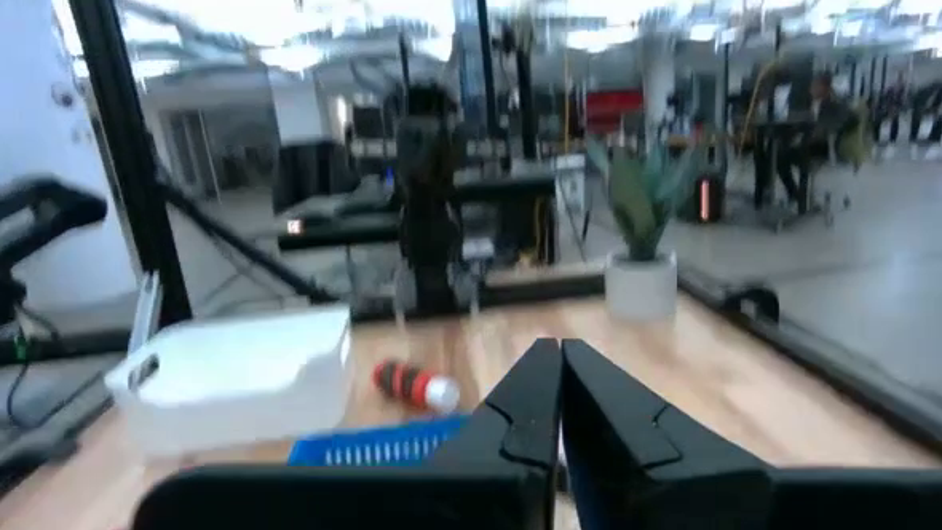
Query: Is the blue slatted basket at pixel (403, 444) still farther away than 33 cm along the line the tool tip is pointing?
A: No B: Yes
Result: A: No
Query: Teleop check — nudging the hand 80 cm forward, would it still be short of the white cap?
A: No B: Yes
Result: A: No
Query: Please state the horizontal and vertical adjustment that aligns the gripper's axis with the blue slatted basket.
A: 9 cm to the right, 20 cm up B: 9 cm to the left, 20 cm down C: 9 cm to the left, 20 cm up D: 9 cm to the right, 20 cm down
Result: B: 9 cm to the left, 20 cm down
Query: Is moving up or moving down in the wrist cam view what aims the gripper at the white cap?
A: down B: up
Result: A: down
